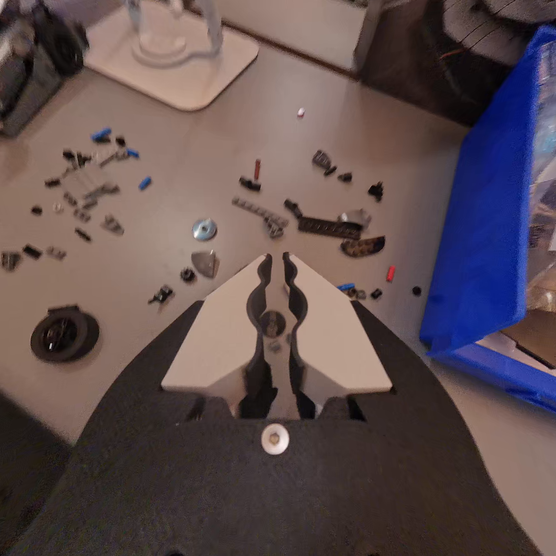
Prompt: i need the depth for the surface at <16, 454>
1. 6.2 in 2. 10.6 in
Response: 1

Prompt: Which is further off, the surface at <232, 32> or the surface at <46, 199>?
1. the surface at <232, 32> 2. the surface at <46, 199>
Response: 1

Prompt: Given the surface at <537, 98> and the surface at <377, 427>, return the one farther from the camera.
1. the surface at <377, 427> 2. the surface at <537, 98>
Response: 2

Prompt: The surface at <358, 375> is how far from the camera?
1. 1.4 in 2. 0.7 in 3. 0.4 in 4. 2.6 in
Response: 4

